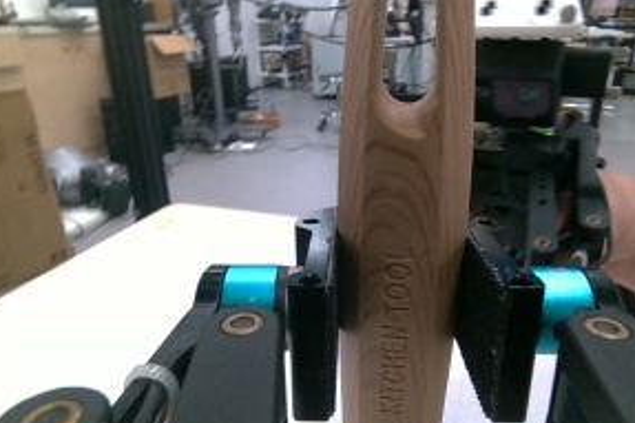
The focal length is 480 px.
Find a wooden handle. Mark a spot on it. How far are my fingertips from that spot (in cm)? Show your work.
Where the fingertips would meet: pixel (388, 257), depth ≈ 11.4 cm
Wooden handle: pixel (403, 180), depth ≈ 8.7 cm
Ahead = object depth - fingertip depth = 8.7 - 11.4 = -2.7 cm
Right of the fingertips ≈ 0.1 cm
Down from the fingertips ≈ -1.6 cm
Total distance = sqrt(ahead^2 + right^2 + down^2) = sqrt((-2.7)^2 + 0.1^2 + (-1.6)^2) = 3.1 cm
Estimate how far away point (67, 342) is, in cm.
40.6
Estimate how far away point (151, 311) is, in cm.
45.0
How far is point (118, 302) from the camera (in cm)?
46.3
